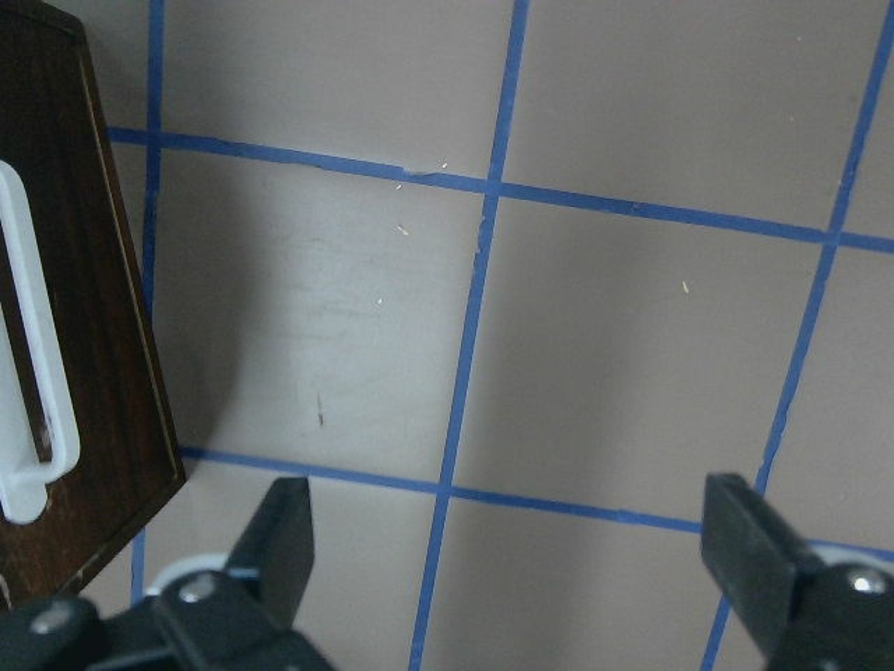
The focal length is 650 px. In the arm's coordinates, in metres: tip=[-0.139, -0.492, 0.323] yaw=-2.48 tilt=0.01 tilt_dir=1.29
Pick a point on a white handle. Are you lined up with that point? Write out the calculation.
White handle: pixel (25, 478)
Where the gripper would land: (487, 294)
Gap right in the picture ≈ -0.236 m
Gap up in the picture ≈ -0.064 m
Picture right, in the arm's axes = (cos(yaw), sin(yaw)) = (cos(-2.48), sin(-2.48)) = (-0.789, -0.614)
Picture up, in the arm's axes = (-sin(yaw), cos(yaw)) = (0.614, -0.789)
Move = gap right × picture right + gap up × picture up = -0.236 × (-0.789, -0.614) + (-0.064) × (0.614, -0.789) = (0.147, 0.195) m
Goal = tip + move = (-0.139, -0.492) + (0.147, 0.195) = (0.008, -0.297) m
Distance to move = √(0.147² + 0.195²) = 0.244 m
Lined up (within 0.02 m)? 0.244 ≥ 0.02, so no
